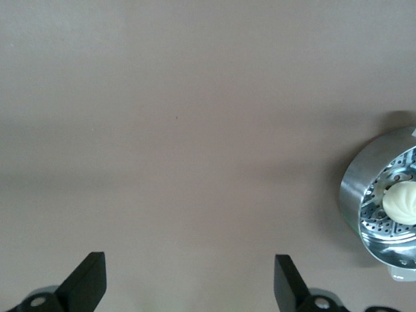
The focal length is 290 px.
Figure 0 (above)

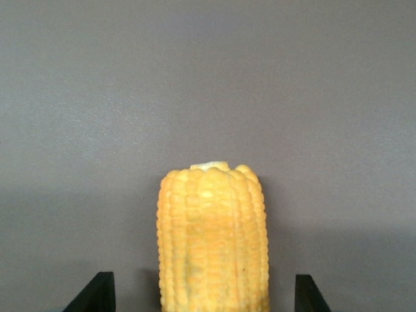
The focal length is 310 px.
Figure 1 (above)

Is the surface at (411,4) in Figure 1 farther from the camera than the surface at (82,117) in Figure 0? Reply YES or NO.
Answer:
NO
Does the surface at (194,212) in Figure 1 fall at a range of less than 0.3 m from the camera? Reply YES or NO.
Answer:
YES
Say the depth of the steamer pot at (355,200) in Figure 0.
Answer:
0.465 m
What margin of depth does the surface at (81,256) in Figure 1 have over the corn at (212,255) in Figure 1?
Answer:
0.051 m
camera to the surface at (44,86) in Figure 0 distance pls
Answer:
0.470 m
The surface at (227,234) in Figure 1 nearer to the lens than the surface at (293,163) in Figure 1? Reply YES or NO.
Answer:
YES
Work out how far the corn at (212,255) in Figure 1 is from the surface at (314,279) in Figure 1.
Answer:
0.071 m
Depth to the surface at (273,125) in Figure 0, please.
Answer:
0.488 m
